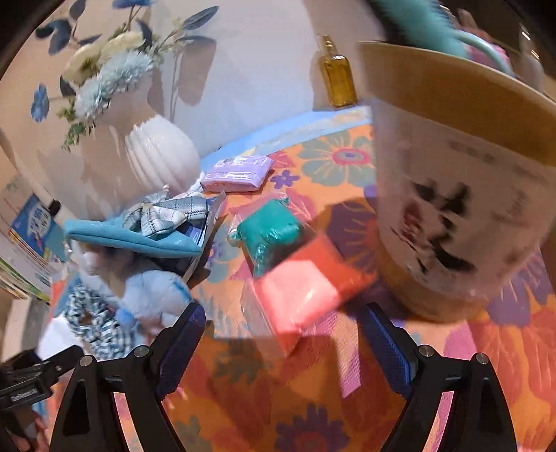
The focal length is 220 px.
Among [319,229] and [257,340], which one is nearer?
[257,340]

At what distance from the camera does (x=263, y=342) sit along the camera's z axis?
121mm

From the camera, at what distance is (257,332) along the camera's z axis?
126 millimetres

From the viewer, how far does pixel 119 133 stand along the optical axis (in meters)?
0.20

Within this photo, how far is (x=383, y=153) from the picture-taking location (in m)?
0.07

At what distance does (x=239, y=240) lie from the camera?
0.18 metres

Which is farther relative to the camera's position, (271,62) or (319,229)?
(271,62)

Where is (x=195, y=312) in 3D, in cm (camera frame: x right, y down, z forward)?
(-4.1, 4.2, 9.8)

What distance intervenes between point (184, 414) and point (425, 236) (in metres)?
0.17

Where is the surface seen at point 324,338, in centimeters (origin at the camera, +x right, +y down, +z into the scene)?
(2.7, 6.3, 11.1)

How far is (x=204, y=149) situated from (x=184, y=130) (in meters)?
0.05

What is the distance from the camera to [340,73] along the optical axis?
277mm

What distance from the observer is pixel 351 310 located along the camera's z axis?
4.58 inches

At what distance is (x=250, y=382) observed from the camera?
10.5cm

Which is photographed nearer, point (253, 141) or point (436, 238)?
point (436, 238)

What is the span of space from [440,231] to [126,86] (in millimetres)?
272

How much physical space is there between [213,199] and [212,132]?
0.23m
